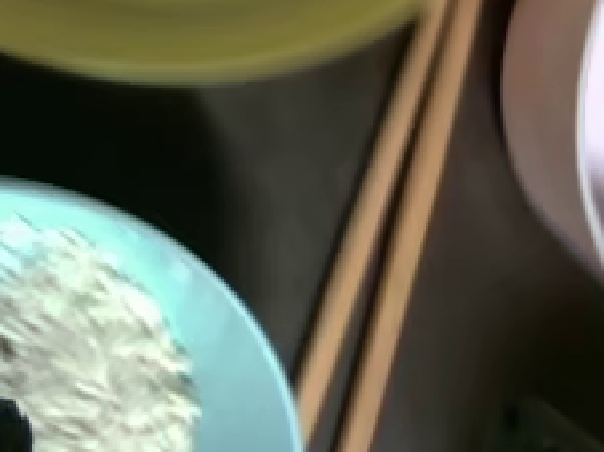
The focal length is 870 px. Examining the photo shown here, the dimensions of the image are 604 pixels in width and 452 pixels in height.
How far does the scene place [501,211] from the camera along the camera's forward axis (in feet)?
0.72

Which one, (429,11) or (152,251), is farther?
(429,11)

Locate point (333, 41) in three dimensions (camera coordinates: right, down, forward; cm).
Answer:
(0.6, -3.8, 17.3)

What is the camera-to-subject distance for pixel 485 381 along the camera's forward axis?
9.08 inches

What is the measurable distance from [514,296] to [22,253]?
0.409ft

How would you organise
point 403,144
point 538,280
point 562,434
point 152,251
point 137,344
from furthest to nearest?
point 538,280, point 403,144, point 137,344, point 152,251, point 562,434

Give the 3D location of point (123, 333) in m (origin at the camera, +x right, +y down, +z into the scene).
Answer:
(-0.037, 0.022, 0.180)

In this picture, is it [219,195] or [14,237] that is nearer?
[14,237]

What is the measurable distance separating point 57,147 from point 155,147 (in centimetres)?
2.1

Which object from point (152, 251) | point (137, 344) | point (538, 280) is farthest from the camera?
point (538, 280)

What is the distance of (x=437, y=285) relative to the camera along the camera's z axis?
219 mm

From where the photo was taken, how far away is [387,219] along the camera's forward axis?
20.9 centimetres

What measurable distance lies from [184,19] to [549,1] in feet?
0.26

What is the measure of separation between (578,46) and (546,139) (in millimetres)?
26

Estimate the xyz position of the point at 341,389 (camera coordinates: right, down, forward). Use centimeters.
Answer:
(0.9, 3.9, 21.5)

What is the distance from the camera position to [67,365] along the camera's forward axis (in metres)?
0.18

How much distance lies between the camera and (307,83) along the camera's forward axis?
19.3 cm

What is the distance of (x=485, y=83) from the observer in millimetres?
209

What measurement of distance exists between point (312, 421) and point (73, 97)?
9.6cm

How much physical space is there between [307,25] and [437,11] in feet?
0.12

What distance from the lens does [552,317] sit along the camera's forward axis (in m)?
0.23

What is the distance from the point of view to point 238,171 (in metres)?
0.19
